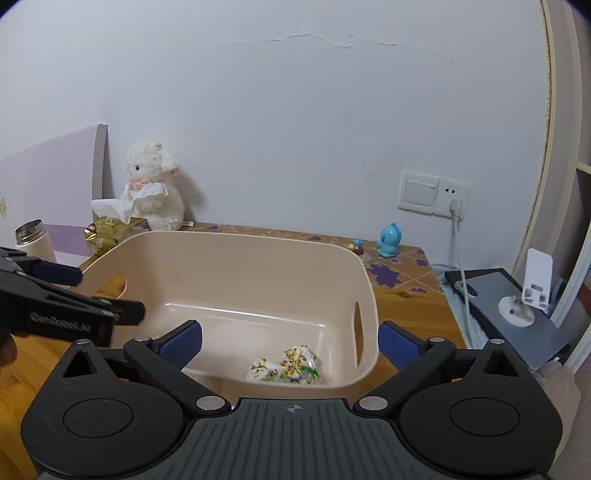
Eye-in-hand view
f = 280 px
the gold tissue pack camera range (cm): 49.2
